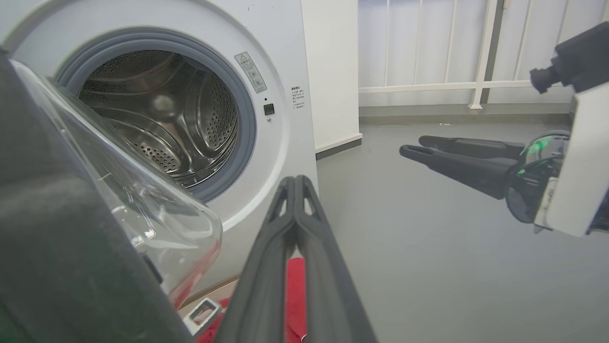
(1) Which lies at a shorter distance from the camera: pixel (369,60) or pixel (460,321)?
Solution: Pixel (460,321)
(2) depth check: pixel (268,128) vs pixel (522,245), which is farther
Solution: Pixel (522,245)
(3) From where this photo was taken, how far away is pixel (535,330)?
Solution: Roughly 0.496 meters
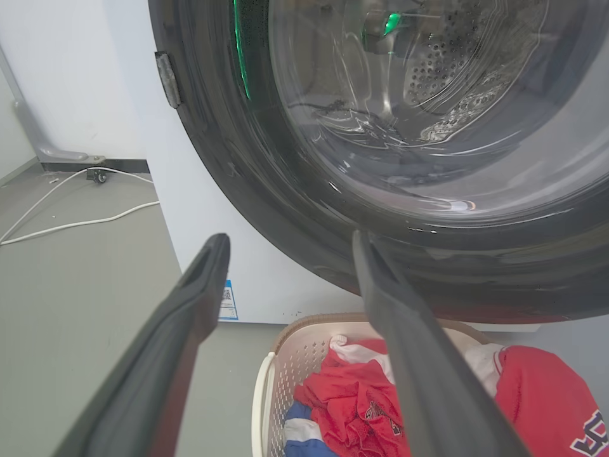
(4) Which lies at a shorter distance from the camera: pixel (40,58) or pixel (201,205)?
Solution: Pixel (201,205)
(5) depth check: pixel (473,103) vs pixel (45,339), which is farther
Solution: Pixel (45,339)
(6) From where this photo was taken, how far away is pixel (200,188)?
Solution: Roughly 0.382 meters
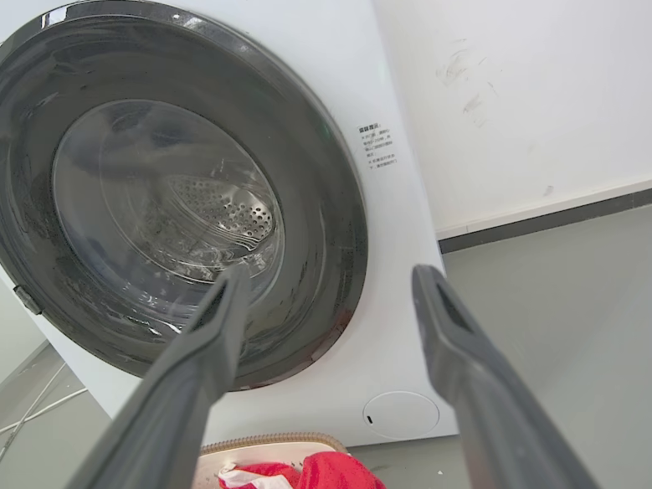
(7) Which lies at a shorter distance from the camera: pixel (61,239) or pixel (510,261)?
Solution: Pixel (61,239)
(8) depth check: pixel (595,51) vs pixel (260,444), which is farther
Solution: Pixel (595,51)
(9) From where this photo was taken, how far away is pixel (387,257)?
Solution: Roughly 0.489 meters
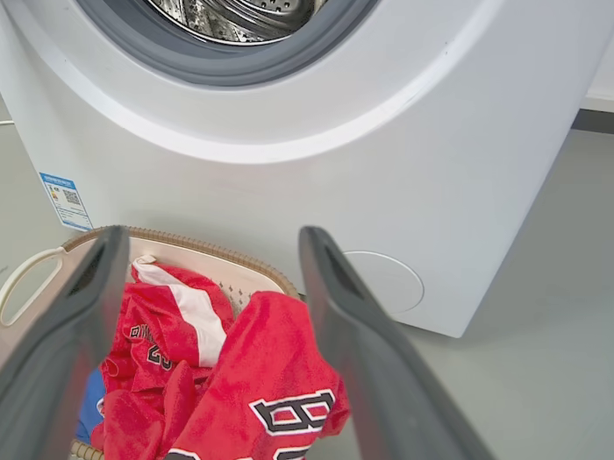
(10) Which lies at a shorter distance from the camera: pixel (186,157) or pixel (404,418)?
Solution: Pixel (404,418)
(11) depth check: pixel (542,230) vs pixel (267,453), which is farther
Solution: Pixel (542,230)
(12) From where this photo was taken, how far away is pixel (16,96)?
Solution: Roughly 0.481 meters
